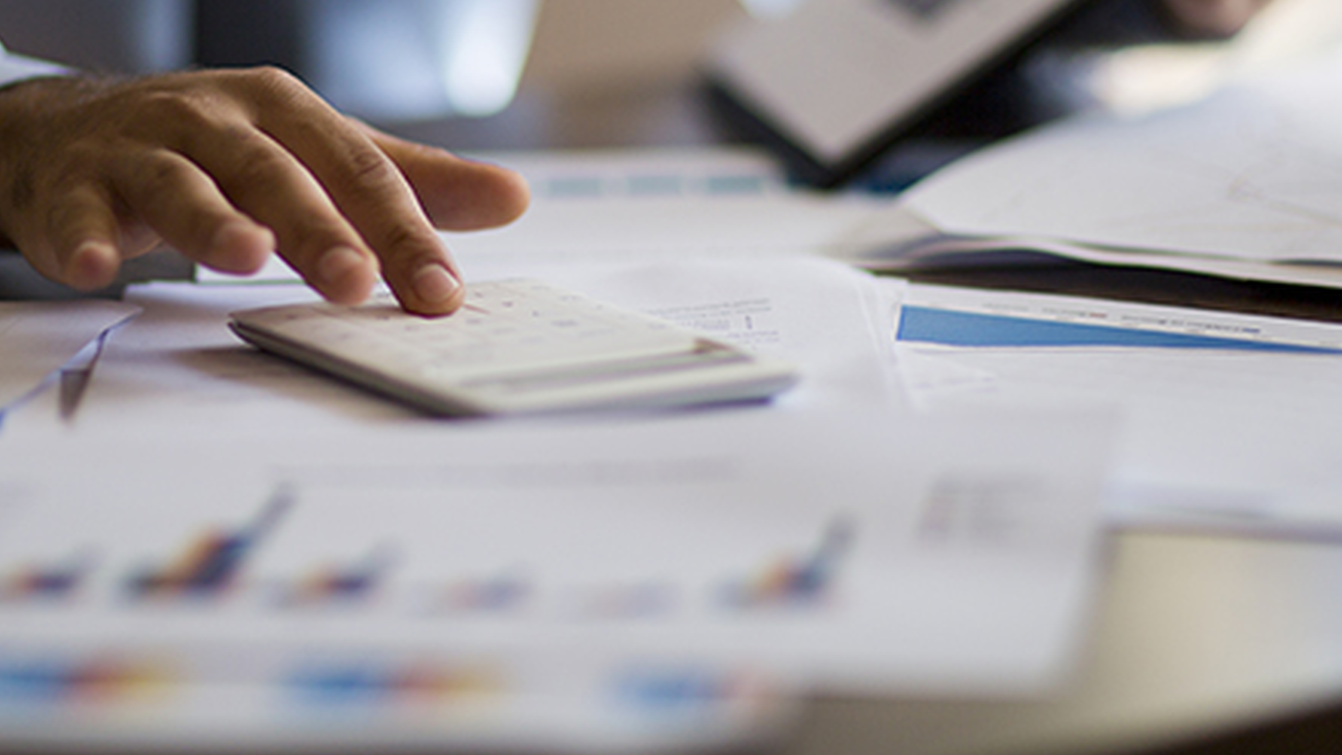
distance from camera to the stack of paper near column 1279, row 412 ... 57.1 cm.
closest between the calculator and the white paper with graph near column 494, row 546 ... The white paper with graph.
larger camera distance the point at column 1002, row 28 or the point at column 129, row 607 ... The point at column 1002, row 28.
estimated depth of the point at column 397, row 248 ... 63.6 cm.
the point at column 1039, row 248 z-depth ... 70.6 cm.
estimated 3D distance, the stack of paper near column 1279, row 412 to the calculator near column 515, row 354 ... 16.8 cm.
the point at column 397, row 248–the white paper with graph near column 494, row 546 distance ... 15.6 cm.
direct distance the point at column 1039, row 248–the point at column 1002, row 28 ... 18.1 cm.
